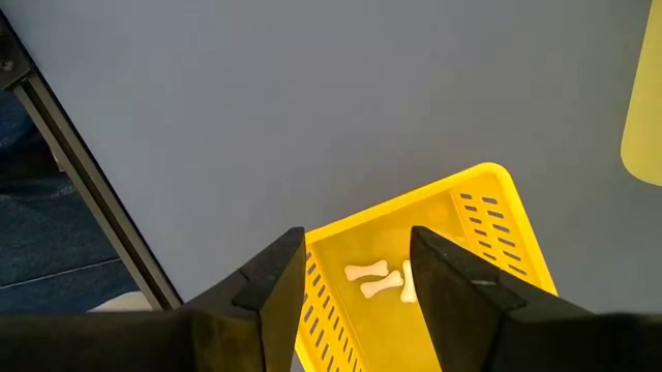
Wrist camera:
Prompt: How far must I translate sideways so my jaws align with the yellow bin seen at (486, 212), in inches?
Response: right: 2.6 inches

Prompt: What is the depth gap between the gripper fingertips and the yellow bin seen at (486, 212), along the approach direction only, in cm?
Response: ~5.2 centimeters

